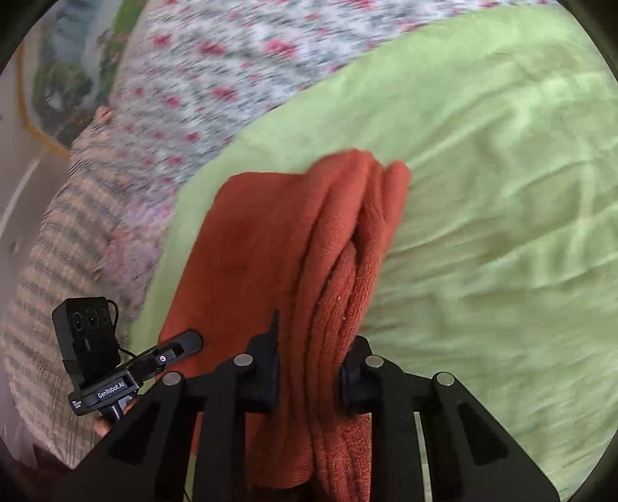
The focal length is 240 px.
- As seen in the photo, which lies farther from the camera: the spot at x=472, y=297 or the spot at x=465, y=214?
- The spot at x=465, y=214 is further away.
- Of the spot at x=411, y=142 and the spot at x=264, y=107, which sits deeper in the scene?
- It would be the spot at x=264, y=107.
- Answer this for the image: the spot at x=408, y=345 closer to the camera than the spot at x=412, y=68? Return a boolean.
- True
- Give me the direct distance from the spot at x=261, y=377 to the spot at x=412, y=68.
- roughly 0.322 metres
